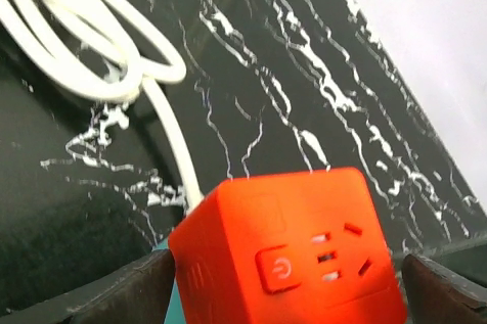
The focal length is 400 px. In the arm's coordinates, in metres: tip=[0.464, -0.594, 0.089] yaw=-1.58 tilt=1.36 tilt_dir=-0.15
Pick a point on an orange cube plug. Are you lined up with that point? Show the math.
Orange cube plug: at (286, 281)
Going straight down, the gripper lands at: (289, 265)
Offset right in the picture ≈ -0.016 m
Offset up in the picture ≈ -0.014 m
Picture right, in the arm's axes = (cos(yaw), sin(yaw)) = (cos(-1.58), sin(-1.58)) = (-0.009, -1.000)
Picture up, in the arm's axes = (-sin(yaw), cos(yaw)) = (1.000, -0.009)
Move = offset right × picture right + offset up × picture up = -0.016 × (-0.009, -1.000) + (-0.014) × (1.000, -0.009) = (-0.014, 0.016) m
Target = tip + move = (0.464, -0.594) + (-0.014, 0.016) = (0.450, -0.578) m
Length of the move = √((-0.014)² + 0.016²) = 0.021 m
Lined up (within 0.02 m)? 0.021 ≥ 0.02, so no
